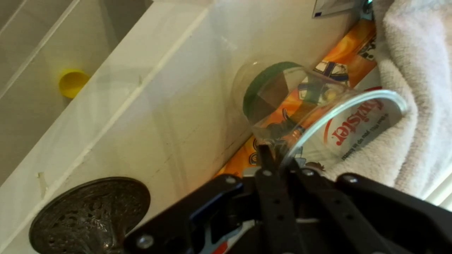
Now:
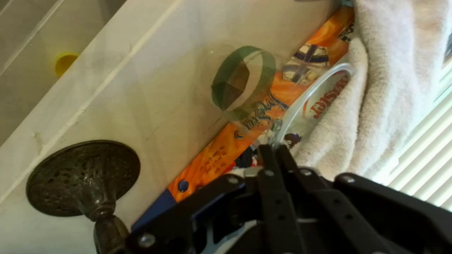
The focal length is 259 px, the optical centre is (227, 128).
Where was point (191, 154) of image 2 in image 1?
[203, 181]
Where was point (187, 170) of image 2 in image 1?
hidden
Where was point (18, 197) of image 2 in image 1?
[21, 244]
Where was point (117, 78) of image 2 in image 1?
[126, 113]
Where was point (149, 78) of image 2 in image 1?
[160, 110]
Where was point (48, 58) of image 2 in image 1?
[51, 76]
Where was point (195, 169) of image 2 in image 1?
hidden
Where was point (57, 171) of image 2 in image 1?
[62, 215]
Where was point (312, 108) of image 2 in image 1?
[334, 133]
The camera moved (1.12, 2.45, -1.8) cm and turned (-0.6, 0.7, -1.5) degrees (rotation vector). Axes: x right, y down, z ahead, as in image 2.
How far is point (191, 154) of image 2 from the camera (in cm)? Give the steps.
Same point in image 1: (203, 181)
Lens distortion: small
With the camera's turn undone = (203, 181) rotated by (0.6, -0.7, 1.5) degrees = (199, 178)
Shift in y = 178 − 154 = 24 px
Pixels from centre = 178 − 128 = 50 px
Depth = (focal length × move down − pixels from centre × move ahead) / shift = (259 × 2.45 − 50 × (-1.8)) / 24 = (634.55 − (-90)) / 24 = 724.55 / 24 = 30.2 cm
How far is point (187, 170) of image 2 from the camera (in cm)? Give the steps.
Same point in image 1: hidden, so can't triangulate
Estimated depth ≈ 30.8 cm
